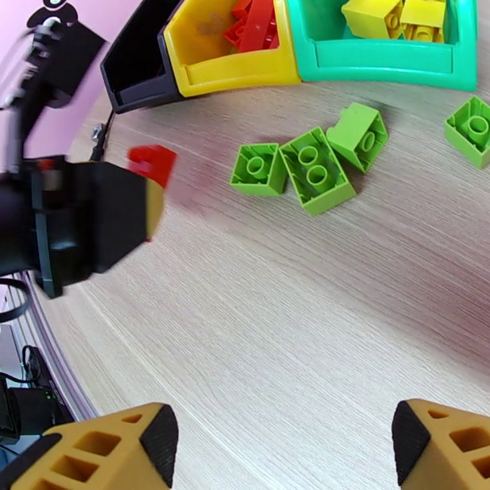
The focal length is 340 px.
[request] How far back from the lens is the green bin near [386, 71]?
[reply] ~18.0 centimetres
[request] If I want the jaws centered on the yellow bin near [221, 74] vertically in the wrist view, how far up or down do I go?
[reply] up 10.2 centimetres
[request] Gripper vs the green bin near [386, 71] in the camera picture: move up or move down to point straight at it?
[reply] up
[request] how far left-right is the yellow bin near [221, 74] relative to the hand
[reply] left 4.9 centimetres
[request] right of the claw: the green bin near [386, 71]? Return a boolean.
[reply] true
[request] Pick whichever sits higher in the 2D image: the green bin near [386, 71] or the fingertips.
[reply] the green bin near [386, 71]
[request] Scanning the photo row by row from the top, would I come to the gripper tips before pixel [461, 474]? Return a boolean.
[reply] true
